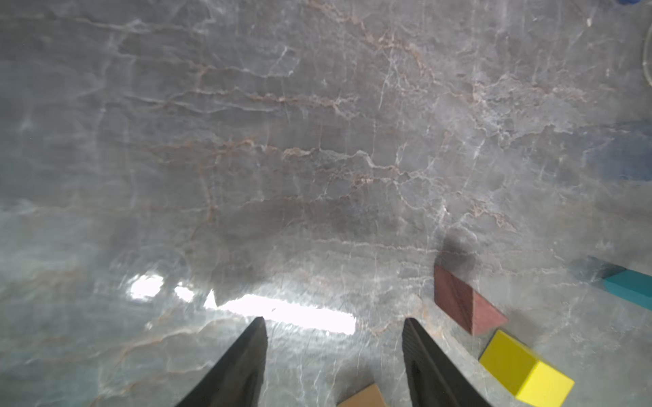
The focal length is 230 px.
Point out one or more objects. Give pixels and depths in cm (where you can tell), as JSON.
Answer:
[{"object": "tan brick", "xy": [363, 398]}, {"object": "maroon wedge", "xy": [462, 303], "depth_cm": 13.1}]

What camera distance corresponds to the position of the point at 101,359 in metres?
0.099

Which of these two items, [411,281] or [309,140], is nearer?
[309,140]

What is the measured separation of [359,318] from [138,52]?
156mm

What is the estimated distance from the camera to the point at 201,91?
0.092 meters

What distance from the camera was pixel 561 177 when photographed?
168mm

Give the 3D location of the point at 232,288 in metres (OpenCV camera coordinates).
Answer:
(-0.048, 0.039, 0.110)

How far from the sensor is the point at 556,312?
200mm

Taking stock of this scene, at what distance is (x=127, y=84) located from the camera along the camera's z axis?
85 millimetres

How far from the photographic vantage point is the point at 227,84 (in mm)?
95

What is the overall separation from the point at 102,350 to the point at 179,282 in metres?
0.040

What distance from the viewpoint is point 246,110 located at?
98mm

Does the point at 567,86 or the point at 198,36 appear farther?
the point at 567,86

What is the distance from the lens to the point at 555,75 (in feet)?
0.484

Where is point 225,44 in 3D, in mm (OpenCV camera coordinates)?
(-43, -60, 92)

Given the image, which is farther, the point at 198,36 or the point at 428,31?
the point at 428,31

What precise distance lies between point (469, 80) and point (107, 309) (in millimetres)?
206

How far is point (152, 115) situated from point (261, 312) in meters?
0.096
